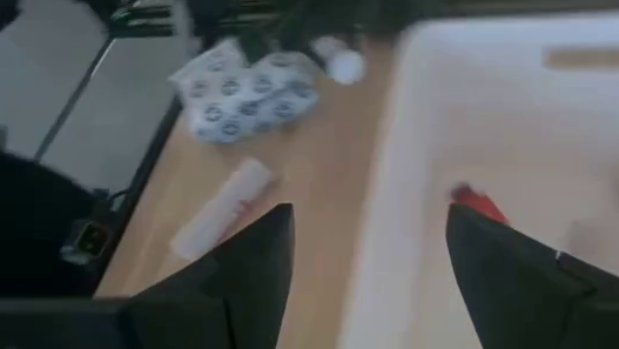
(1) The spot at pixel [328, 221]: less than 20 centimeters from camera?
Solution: no
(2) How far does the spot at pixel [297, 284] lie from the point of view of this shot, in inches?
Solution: 18.6 inches
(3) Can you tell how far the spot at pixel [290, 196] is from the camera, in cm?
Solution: 53.6 centimeters
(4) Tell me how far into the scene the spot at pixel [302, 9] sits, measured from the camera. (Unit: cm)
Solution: 37.6 centimeters
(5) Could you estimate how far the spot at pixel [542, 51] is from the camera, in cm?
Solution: 28.5 centimeters
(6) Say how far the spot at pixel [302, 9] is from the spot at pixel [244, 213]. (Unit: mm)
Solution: 288 millimeters
